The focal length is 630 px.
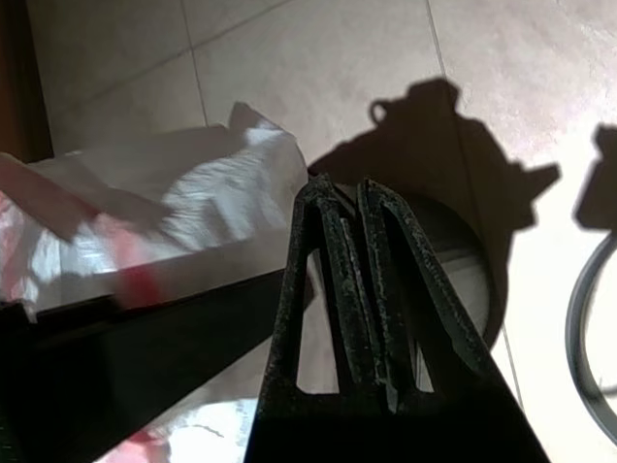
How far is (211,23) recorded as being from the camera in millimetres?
757

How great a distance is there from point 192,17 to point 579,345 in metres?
0.57

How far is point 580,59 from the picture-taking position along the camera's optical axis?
548mm

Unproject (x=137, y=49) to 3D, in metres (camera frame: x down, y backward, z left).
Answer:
(-0.243, -0.830, 0.229)

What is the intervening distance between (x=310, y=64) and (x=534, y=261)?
31.4 centimetres

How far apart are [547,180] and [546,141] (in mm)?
35

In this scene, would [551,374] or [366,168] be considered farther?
[366,168]

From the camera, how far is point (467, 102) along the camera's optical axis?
604mm

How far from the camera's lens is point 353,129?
669mm

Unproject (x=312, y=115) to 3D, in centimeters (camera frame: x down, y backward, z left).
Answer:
(-12.8, -69.4, -0.4)

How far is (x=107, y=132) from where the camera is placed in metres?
0.88

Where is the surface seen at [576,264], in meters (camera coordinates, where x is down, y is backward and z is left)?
(0.029, -0.562, -0.240)

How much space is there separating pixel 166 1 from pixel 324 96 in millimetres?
270

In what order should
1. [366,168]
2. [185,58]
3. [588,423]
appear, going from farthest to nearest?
[185,58] > [366,168] > [588,423]

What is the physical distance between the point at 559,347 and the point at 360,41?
36.1 cm

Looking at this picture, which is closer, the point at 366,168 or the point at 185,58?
the point at 366,168

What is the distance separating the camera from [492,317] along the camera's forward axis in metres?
0.61

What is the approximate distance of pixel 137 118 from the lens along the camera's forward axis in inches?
33.14

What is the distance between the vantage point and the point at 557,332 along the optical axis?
574mm

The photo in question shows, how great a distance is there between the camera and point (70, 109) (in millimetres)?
919

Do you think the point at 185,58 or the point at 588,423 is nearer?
the point at 588,423

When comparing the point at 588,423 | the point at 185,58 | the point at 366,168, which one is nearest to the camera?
the point at 588,423

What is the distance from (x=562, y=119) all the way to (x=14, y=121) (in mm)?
768
